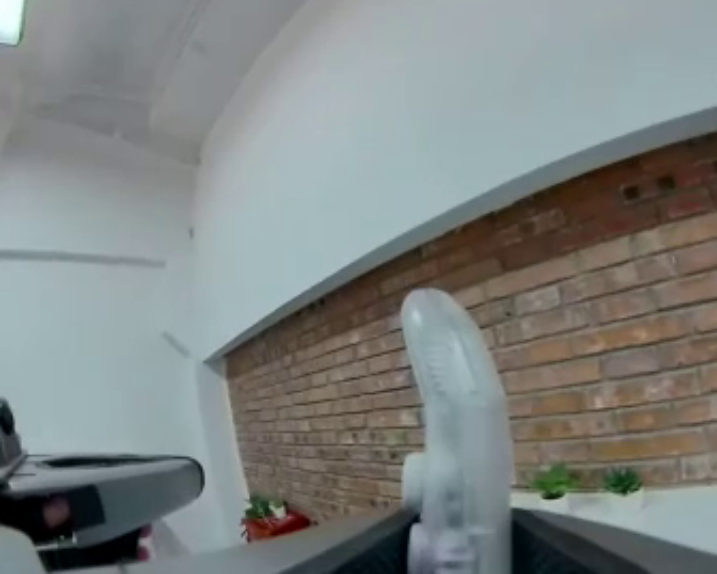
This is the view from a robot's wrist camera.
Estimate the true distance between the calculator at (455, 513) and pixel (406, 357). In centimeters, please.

85.5 cm.

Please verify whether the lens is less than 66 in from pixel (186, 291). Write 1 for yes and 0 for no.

0

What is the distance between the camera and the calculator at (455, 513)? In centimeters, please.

7.8 cm.

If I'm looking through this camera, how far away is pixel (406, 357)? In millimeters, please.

915 mm.

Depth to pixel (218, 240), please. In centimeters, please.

189.3 cm.

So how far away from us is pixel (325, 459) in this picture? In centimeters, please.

120.1 cm.

